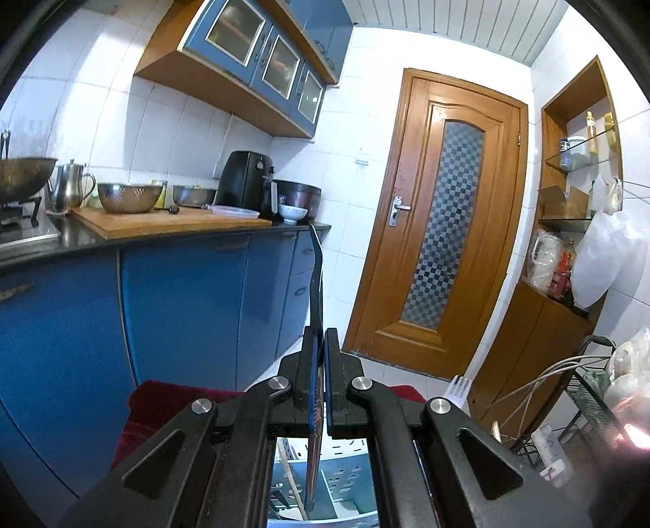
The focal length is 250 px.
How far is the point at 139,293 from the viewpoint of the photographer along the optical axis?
434 mm

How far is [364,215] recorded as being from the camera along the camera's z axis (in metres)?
1.457

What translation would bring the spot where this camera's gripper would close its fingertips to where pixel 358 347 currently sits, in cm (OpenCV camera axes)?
(23.4, 47.7, 147.2)

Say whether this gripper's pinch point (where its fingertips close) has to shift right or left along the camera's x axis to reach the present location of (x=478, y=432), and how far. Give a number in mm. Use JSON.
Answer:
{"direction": "right", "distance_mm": 46}

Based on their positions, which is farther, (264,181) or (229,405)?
(264,181)

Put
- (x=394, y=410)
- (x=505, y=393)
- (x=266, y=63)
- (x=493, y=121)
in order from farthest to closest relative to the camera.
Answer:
(x=493, y=121)
(x=505, y=393)
(x=266, y=63)
(x=394, y=410)

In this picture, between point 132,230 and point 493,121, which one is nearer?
point 132,230

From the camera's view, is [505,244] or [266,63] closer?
[266,63]

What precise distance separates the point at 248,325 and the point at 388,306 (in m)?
0.888

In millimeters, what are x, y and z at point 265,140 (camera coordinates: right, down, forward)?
(-392, -863, 1468)

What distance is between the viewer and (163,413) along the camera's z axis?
0.289 metres

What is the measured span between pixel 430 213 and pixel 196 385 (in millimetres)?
1419

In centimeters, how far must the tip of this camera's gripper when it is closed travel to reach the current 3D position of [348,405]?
5.6

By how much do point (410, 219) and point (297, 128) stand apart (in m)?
0.839

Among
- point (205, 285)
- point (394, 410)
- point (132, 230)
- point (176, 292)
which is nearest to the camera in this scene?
point (394, 410)

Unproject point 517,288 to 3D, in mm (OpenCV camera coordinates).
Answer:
(1070, 102, 1070)

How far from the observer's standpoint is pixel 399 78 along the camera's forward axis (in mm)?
1212

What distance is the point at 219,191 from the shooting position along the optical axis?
1.042 meters

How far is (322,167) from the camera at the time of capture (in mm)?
1482

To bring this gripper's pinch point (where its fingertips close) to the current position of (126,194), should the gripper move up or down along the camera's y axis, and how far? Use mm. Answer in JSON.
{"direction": "up", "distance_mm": 222}

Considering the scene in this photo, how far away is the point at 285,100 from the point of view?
100.9 cm

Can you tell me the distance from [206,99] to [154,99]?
0.890ft

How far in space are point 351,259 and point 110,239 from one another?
1325 mm

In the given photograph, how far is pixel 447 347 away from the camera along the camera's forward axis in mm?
1407

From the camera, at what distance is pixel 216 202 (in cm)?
105.4

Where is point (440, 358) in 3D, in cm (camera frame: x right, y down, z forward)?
(75.6, 57.0, 142.7)

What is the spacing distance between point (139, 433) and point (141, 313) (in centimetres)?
29.6
